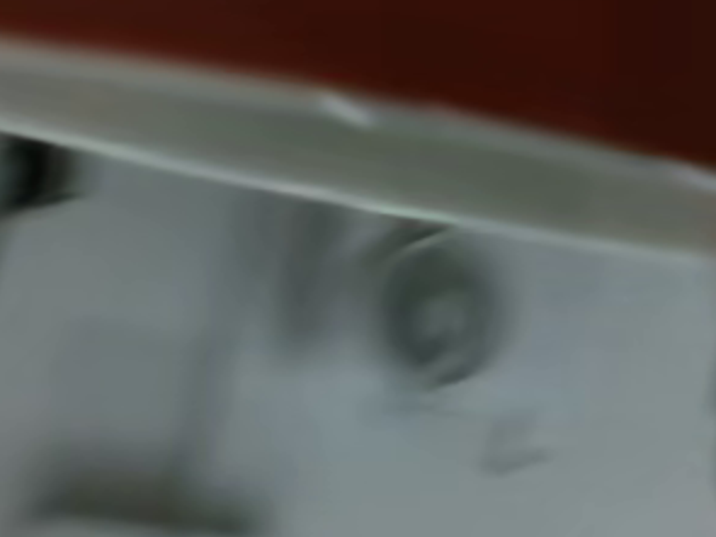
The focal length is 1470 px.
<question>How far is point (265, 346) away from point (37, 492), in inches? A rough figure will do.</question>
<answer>My estimate is 13 inches.</answer>
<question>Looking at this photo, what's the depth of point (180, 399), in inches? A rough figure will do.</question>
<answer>That's 71 inches.</answer>
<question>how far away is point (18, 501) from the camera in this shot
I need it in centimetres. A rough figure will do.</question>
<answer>Looks like 175 centimetres.</answer>
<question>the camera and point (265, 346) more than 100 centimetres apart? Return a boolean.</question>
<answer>true</answer>
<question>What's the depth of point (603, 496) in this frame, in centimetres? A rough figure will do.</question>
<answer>Estimated at 177 centimetres.</answer>
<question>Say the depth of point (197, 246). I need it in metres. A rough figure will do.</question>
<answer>Point (197, 246) sits about 1.80 metres away.</answer>
